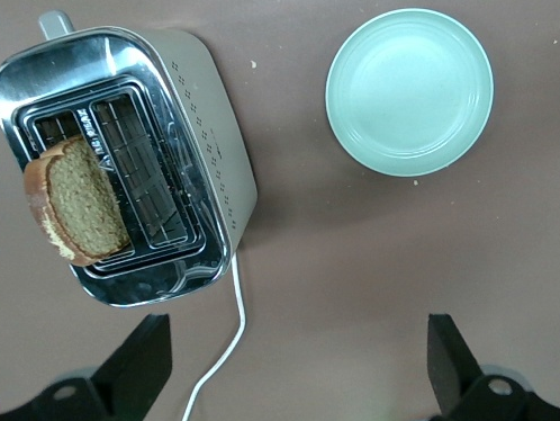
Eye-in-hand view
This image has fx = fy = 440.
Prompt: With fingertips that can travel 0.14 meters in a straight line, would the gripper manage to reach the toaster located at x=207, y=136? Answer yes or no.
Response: No.

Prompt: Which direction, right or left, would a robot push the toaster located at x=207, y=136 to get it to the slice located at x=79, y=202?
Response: Left.

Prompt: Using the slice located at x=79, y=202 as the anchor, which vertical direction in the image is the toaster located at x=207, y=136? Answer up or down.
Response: Up.

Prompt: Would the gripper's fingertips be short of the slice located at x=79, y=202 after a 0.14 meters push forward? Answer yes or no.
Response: Yes.

